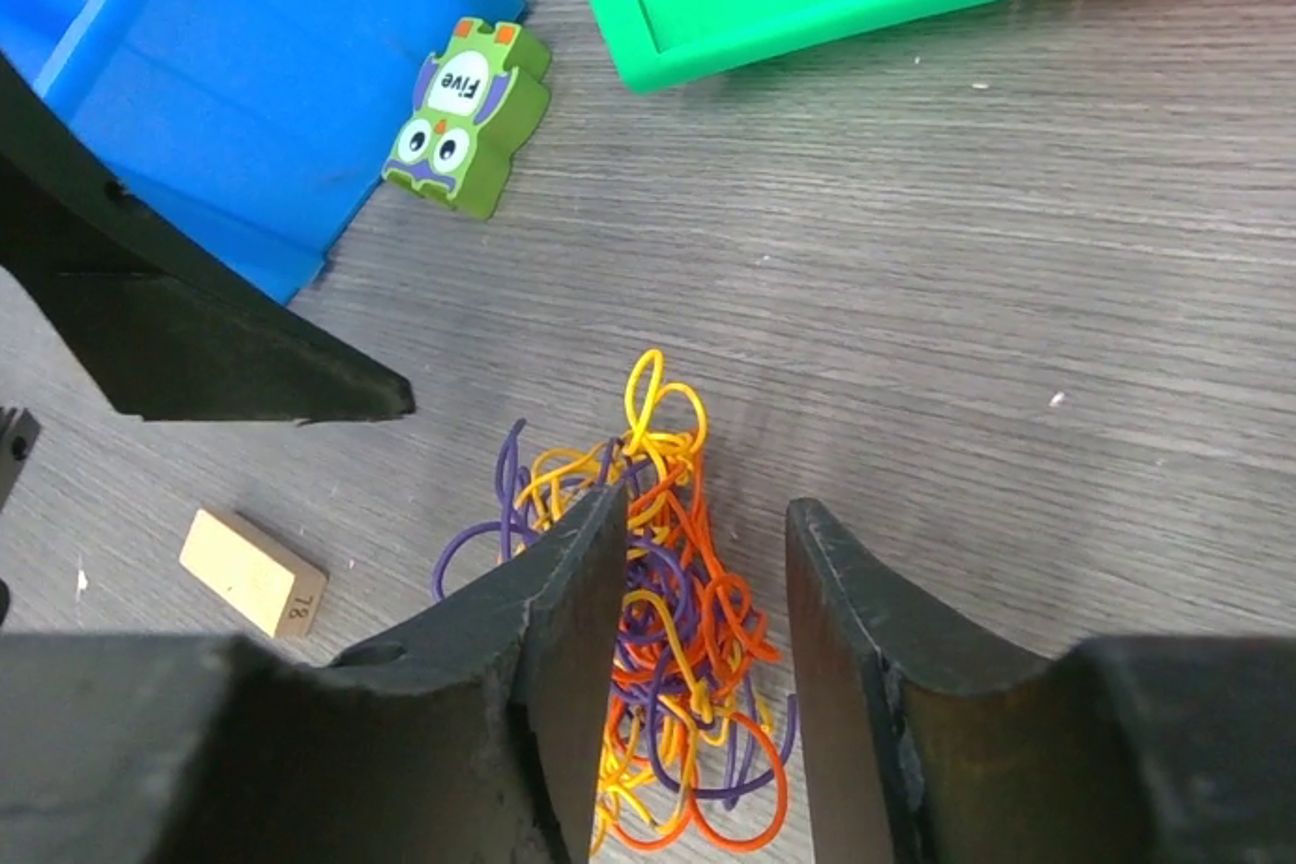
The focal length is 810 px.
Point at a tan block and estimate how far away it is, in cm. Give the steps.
Pixel: (270, 584)
Edges: (230, 604), (274, 539)
Size in the image = sqrt((274 - 230)^2 + (604 - 539)^2) = 78 px
True size ≈ 2.9 cm
Depth = focal length * true size / size in the image = 810 * 2.9 / 78 = 30.1 cm
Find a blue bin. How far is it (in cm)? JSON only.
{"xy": [227, 73], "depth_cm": 27.5}
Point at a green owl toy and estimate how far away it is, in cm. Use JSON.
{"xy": [479, 98], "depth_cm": 29.3}
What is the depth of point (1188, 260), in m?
0.187
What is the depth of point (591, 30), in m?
0.300
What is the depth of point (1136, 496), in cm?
18.1
